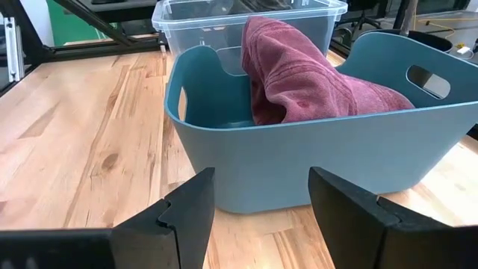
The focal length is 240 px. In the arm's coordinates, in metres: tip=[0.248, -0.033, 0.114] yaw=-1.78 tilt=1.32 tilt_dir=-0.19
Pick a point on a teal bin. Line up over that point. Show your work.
Teal bin: pixel (299, 164)
Going straight down, the gripper lands: below the picture
Error right in the picture ≈ 0.029 m
Error up in the picture ≈ 0.062 m
Picture right, in the arm's axes = (cos(yaw), sin(yaw)) = (cos(-1.78), sin(-1.78)) = (-0.208, -0.978)
Picture up, in the arm's axes = (-sin(yaw), cos(yaw)) = (0.978, -0.208)
Move = error right × picture right + error up × picture up = 0.029 × (-0.208, -0.978) + 0.062 × (0.978, -0.208) = (0.055, -0.041) m
New position = tip + move = (0.248, -0.033) + (0.055, -0.041) = (0.303, -0.074) m
Length of the move = √(0.055² + (-0.041)²) = 0.069 m
Lined up before the move (within 0.02 m)? 0.069 ≥ 0.02, so no
